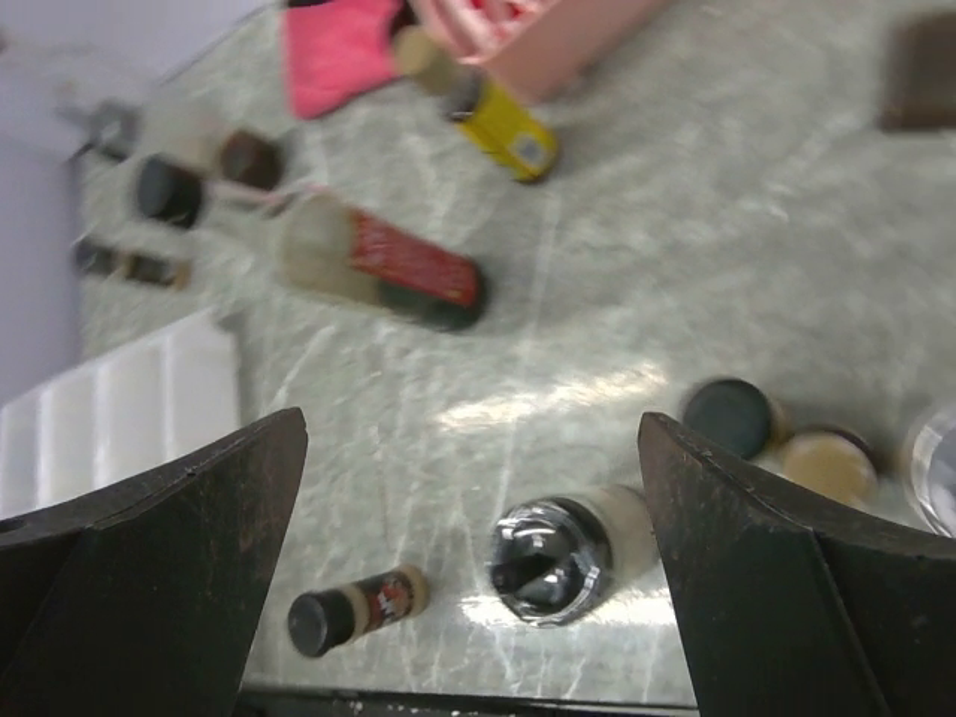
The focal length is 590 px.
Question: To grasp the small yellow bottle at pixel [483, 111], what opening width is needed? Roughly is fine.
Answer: About 3 cm.

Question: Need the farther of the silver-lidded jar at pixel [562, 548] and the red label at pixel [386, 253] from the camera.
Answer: That would be the red label.

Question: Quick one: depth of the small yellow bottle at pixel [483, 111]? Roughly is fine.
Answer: Roughly 36 cm.

